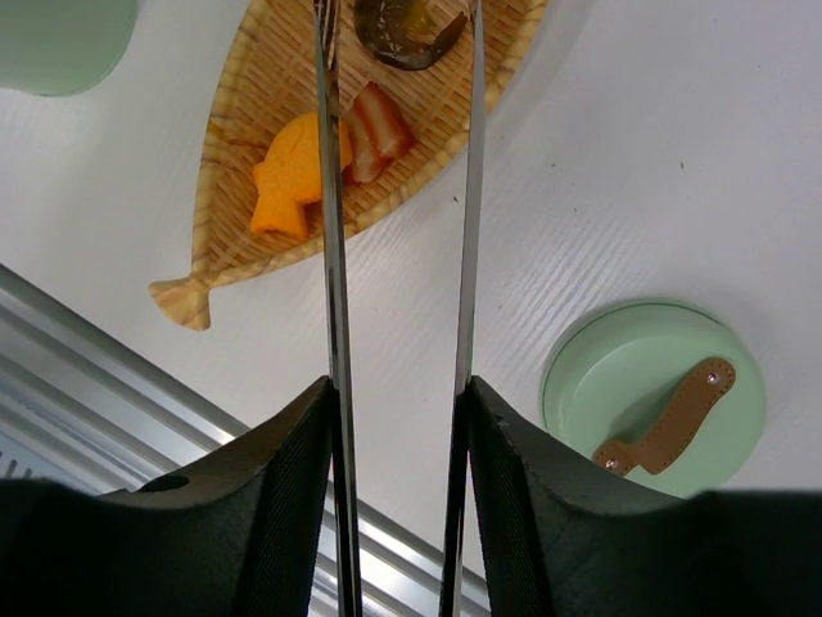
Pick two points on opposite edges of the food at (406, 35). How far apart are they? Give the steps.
Real size ≈ 4.6 cm
Endpoints: (357, 35), (460, 35)
Size in the image = 460 - 357 = 103 px
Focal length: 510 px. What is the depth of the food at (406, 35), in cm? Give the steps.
Depth = focal length × real size / size in the image = 510 × 4.6 / 103 = 22.8 cm
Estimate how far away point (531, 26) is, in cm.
20.0
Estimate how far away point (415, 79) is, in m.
0.231
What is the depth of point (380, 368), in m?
0.281
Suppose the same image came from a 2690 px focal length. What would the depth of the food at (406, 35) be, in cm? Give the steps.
Depth = focal length × real size / size in the image = 2690 × 4.6 / 103 = 120.1 cm
